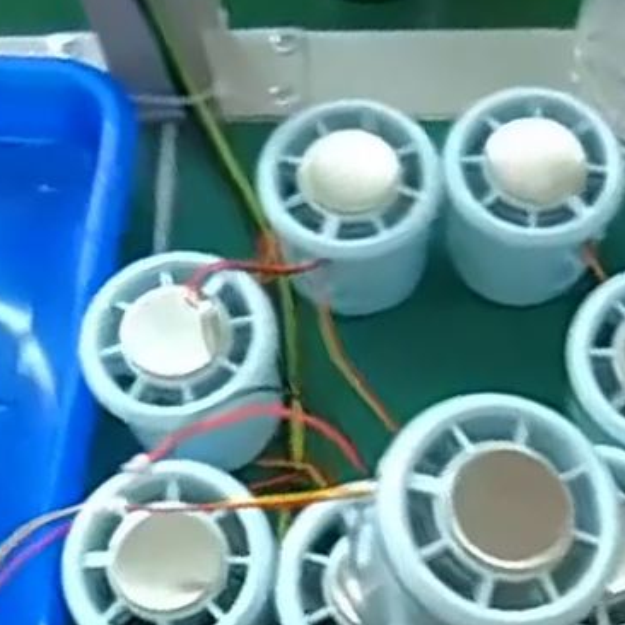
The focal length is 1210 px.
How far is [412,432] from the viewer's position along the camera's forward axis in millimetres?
285

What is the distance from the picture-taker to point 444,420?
0.286 metres

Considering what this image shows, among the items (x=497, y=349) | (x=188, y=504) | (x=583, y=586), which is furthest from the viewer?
(x=497, y=349)

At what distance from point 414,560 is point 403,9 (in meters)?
0.641

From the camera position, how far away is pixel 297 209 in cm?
38.6

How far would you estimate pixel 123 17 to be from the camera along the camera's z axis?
402 millimetres

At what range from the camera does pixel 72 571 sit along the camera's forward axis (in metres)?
0.340

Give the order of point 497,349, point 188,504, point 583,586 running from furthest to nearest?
point 497,349
point 188,504
point 583,586

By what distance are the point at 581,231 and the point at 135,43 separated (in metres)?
0.163

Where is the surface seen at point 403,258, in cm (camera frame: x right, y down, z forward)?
(3.2, -1.9, 42.5)

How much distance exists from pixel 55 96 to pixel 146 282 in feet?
0.353

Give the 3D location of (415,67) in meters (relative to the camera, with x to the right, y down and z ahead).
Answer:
(0.040, -0.094, 0.466)

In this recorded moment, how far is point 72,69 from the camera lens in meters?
0.441

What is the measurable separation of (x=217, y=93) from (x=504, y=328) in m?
0.138

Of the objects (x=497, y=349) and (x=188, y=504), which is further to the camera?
(x=497, y=349)

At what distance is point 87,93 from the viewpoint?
439 millimetres

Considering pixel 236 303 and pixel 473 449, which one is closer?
pixel 473 449

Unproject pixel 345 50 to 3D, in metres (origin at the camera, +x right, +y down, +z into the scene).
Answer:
(0.013, -0.102, 0.474)

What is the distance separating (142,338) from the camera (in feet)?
1.420

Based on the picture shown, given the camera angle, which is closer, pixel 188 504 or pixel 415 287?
pixel 188 504

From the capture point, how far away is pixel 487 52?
46.4 cm

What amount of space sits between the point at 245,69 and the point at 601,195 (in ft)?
0.517

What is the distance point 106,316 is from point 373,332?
10.4cm
